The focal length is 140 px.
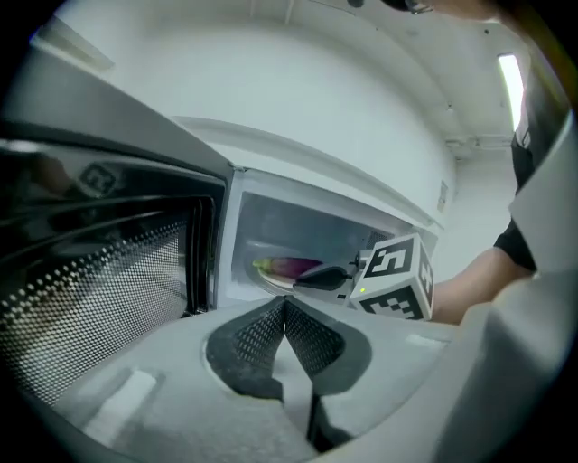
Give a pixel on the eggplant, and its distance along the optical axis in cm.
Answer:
(290, 267), 28.2 cm

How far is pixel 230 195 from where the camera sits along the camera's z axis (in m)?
0.172

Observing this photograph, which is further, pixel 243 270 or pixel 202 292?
pixel 243 270

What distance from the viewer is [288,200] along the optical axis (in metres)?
0.185

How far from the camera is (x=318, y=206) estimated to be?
191 mm

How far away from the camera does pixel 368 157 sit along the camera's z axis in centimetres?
116.8

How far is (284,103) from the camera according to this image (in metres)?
0.915

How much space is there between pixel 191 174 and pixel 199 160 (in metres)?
0.012

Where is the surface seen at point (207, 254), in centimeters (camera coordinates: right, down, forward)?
(-9.0, 2.9, 14.2)

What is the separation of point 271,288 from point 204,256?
16.3 centimetres

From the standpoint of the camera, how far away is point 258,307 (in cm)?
8.3

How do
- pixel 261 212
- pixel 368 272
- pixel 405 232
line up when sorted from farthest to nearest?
pixel 261 212, pixel 405 232, pixel 368 272

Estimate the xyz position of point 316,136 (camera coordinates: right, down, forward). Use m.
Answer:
(0.266, -0.809, 1.037)

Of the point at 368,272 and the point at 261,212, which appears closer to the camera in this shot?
the point at 368,272

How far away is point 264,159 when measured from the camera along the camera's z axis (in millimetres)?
1141

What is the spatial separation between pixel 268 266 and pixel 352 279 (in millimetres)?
168

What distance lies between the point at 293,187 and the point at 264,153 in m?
1.153

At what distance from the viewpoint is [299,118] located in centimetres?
97.3
